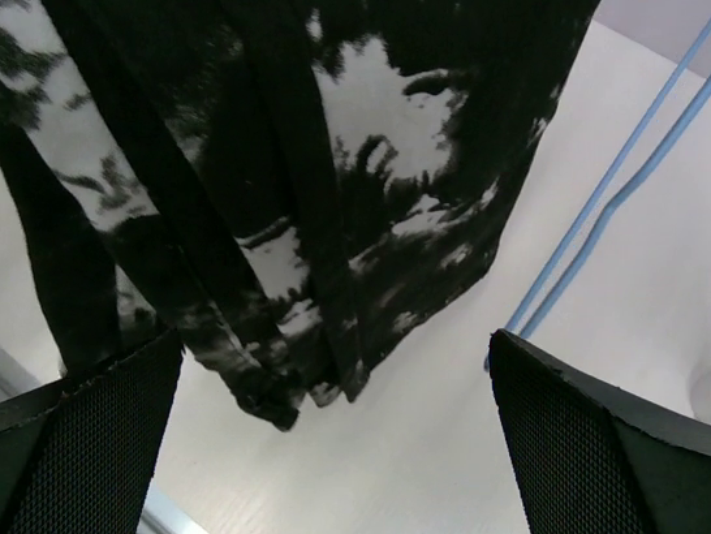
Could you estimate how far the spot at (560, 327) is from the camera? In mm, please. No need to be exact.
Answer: The camera sees the spot at (560, 327) at a depth of 474 millimetres.
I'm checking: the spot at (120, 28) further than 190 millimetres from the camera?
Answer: No.
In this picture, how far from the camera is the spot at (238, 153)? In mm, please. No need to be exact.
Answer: The camera is separated from the spot at (238, 153) by 129 millimetres.
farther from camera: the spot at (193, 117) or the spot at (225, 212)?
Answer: Ranking the spot at (193, 117) and the spot at (225, 212) by depth, the farther comes out as the spot at (225, 212).
